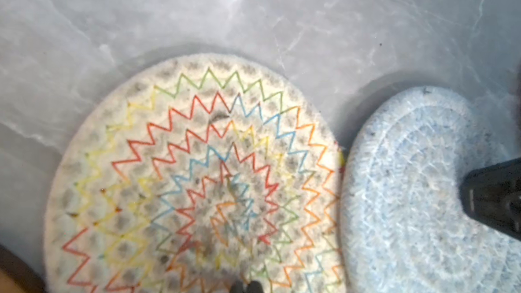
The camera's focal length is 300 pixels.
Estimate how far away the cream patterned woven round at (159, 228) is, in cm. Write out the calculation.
Actual span ≈ 9.4 cm
Edge pixels: (45, 232), (335, 222)
Span in the image = sqrt((335 - 45)^2 + (232 - 222)^2) = 290 px
Depth = focal length * actual span / span in the image = 300 * 9.4 / 290 = 9.7 cm
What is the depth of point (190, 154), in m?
0.10
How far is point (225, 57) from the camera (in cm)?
10.5
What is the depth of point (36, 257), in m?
0.09
